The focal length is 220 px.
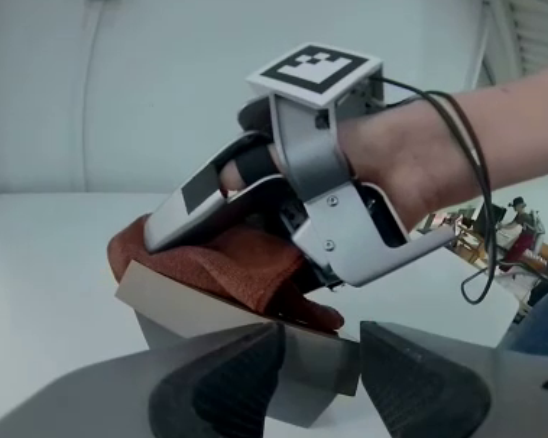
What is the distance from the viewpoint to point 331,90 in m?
0.112

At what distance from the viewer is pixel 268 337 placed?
2.70 inches

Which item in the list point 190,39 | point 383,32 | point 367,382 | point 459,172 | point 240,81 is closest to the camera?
point 367,382

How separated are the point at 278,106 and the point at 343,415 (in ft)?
0.912

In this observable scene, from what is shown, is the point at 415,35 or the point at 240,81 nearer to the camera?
the point at 240,81

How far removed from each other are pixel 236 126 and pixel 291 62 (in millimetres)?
501

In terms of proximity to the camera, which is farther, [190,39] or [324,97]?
[190,39]

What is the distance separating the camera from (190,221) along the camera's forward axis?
136 mm

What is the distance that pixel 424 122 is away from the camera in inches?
4.11

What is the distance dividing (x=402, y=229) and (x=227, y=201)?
101 millimetres

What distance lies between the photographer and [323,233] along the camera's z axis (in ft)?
0.369

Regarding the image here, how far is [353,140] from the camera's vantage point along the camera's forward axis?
0.115 metres

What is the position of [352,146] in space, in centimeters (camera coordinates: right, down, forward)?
(4.3, -4.2, 11.5)

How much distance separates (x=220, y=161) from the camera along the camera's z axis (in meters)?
0.137

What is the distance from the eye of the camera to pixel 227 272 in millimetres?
126

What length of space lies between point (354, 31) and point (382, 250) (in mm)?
854

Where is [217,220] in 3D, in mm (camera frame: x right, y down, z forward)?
(-36, 1, 139)

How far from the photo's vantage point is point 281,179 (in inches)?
5.07

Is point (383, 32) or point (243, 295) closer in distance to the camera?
point (243, 295)

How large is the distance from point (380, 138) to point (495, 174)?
8.3 centimetres

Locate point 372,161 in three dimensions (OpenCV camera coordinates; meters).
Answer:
(0.056, -0.034, 0.114)

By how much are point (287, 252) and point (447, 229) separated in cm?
9.4

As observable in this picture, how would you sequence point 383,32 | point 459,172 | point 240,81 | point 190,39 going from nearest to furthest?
point 459,172 → point 190,39 → point 240,81 → point 383,32
